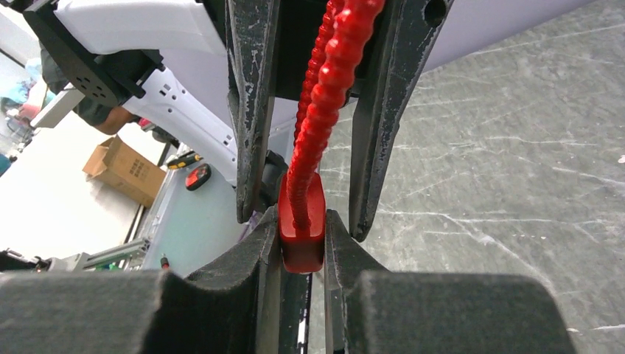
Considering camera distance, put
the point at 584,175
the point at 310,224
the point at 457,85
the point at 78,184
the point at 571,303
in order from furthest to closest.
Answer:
the point at 78,184 > the point at 457,85 > the point at 584,175 > the point at 571,303 > the point at 310,224

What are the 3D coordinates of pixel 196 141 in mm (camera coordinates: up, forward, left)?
(47, 450, 172)

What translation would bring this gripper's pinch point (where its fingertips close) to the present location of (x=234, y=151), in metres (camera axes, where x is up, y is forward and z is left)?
(0.055, 0.329, 0.120)

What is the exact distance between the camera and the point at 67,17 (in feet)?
0.976

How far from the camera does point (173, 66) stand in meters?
0.723

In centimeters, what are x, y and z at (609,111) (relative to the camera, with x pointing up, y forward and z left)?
(8.5, 42.2, -38.8)

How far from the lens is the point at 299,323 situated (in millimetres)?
479

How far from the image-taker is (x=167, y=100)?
410mm

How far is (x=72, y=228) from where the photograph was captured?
228.8cm

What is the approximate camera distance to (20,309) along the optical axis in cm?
3.1

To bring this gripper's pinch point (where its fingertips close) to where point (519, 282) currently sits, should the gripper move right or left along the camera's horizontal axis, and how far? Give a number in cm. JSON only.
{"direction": "right", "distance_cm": 2.7}

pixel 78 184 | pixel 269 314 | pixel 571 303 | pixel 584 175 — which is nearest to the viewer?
pixel 269 314

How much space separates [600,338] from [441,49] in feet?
1.765

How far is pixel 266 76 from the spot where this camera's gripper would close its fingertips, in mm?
68

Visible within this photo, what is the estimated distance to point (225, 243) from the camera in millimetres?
675

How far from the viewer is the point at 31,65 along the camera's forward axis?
250.5cm

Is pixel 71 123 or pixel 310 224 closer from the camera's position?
pixel 310 224

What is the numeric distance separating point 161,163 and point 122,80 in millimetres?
3055

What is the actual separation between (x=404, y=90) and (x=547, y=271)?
1.187 feet

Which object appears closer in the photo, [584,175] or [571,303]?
[571,303]

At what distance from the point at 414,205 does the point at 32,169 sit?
275.1 cm

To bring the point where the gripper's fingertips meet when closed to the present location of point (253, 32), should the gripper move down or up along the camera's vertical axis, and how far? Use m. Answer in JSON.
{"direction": "up", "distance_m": 0.065}

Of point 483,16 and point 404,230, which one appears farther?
point 483,16

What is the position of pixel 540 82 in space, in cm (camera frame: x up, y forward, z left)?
(14.7, 50.4, -35.4)

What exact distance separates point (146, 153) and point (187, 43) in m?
3.114

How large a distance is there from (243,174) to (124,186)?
9.589 feet

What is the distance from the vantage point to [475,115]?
0.534m
